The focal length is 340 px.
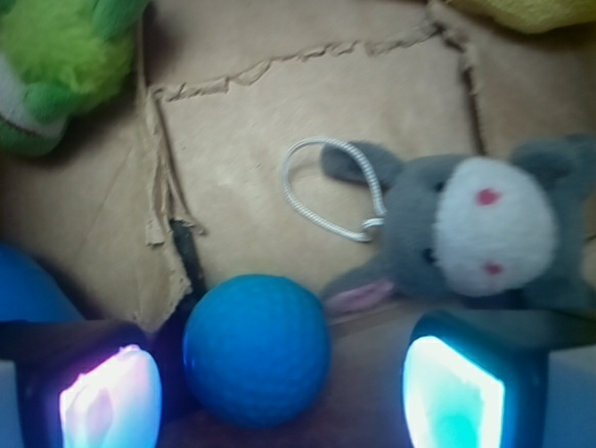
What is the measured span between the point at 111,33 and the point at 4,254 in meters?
0.073

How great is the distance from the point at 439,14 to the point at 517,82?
3.7 cm

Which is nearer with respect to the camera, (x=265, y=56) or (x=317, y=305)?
(x=317, y=305)

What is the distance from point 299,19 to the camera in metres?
0.118

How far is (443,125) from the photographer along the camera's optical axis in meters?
0.116

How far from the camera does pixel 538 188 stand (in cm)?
7.4

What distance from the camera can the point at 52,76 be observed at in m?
0.085

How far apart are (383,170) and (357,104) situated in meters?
0.031

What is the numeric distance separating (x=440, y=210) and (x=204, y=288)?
76 millimetres

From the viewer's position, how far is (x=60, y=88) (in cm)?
8.7

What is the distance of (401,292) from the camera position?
0.096 m

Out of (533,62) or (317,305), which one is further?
(533,62)

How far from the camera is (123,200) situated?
11.1cm

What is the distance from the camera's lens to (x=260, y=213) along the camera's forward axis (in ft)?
0.370

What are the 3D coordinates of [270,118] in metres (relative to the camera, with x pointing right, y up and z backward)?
(-0.009, 0.036, -0.115)

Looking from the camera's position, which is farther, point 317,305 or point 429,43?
point 429,43

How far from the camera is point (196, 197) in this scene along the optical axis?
0.112 meters

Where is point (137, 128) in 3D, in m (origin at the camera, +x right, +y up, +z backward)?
(-0.055, 0.033, -0.112)

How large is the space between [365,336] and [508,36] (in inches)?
4.64

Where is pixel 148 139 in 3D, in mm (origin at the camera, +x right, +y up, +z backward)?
(-50, 28, -108)

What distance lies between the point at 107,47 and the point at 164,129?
0.101 feet
